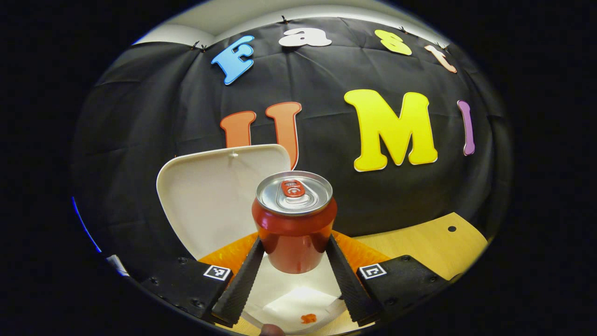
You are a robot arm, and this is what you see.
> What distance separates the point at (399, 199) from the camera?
44.0 cm or so.
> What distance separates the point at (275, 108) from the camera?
45.9 cm or so.
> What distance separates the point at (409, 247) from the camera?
38.5 cm or so.
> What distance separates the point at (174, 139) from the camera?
50.7 cm or so.
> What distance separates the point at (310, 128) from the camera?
45.3 cm or so.
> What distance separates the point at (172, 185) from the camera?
11.9 cm or so.
